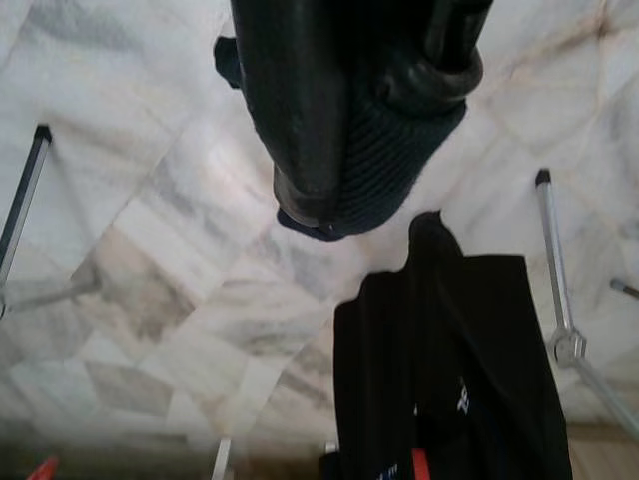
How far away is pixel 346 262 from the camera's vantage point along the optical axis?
100.1cm

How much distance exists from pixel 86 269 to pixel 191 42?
640mm

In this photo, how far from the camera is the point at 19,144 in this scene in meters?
0.84

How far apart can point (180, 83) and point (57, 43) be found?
22.5 centimetres

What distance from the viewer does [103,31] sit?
718 mm

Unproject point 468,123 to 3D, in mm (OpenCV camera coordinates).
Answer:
(295, -246, 796)

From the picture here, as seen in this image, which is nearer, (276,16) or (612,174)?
(276,16)

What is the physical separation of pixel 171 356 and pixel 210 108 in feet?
2.56

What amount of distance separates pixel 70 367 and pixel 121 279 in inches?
17.71

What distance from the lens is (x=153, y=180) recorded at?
0.88 metres

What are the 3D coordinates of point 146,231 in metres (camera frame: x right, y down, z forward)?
(-0.418, -0.037, 0.956)

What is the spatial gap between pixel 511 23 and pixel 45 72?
0.87 m

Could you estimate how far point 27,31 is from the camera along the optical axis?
28.37 inches

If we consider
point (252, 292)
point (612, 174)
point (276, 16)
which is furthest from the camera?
point (252, 292)

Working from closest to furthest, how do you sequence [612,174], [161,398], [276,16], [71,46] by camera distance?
[276,16]
[71,46]
[612,174]
[161,398]

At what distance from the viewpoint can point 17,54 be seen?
0.74 m

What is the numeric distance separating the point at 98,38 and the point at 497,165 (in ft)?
2.68

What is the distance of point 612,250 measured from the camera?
96.0cm

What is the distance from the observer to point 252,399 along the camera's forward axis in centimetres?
134.0

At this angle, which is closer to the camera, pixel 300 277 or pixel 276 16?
pixel 276 16

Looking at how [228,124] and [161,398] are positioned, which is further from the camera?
[161,398]

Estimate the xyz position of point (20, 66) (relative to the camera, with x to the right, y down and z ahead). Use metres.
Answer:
(-0.569, -0.341, 0.753)

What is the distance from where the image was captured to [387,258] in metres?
0.99
